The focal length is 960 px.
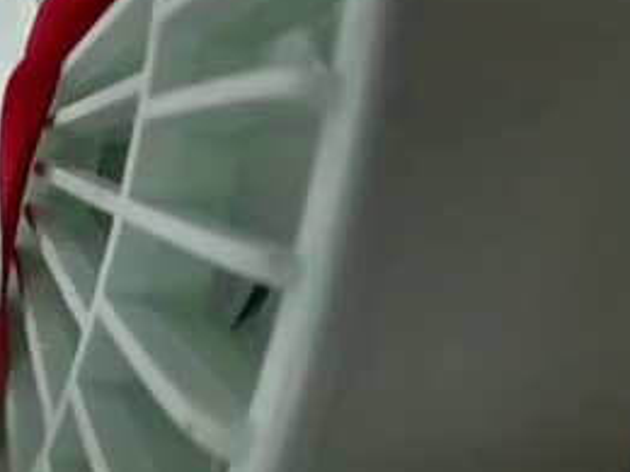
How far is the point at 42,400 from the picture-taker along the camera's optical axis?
75 mm

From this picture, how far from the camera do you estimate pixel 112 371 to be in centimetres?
6.6

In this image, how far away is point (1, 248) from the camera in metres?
0.09

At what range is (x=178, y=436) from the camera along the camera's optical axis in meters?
0.06

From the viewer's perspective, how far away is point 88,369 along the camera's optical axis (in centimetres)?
6.6

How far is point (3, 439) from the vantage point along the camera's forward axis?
7.8 cm

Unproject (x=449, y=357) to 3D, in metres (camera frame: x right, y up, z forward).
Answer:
(0.008, -0.007, 0.056)

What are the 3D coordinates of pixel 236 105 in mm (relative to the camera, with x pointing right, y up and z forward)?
(-5, 8, 61)

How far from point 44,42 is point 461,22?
47 mm

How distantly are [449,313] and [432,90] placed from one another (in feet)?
0.04

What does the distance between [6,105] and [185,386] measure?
43 mm

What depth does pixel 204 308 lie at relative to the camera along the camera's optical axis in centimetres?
6.5

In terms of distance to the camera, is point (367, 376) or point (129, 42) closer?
point (367, 376)

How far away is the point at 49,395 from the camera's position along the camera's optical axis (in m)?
0.07

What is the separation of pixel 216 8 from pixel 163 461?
31 mm

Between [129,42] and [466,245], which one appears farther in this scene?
[129,42]

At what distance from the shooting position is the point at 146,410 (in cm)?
6.5

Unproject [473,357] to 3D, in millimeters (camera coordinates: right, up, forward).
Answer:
(9, -7, 57)

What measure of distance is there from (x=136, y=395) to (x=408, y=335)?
0.85 inches

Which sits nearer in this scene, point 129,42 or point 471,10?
point 471,10
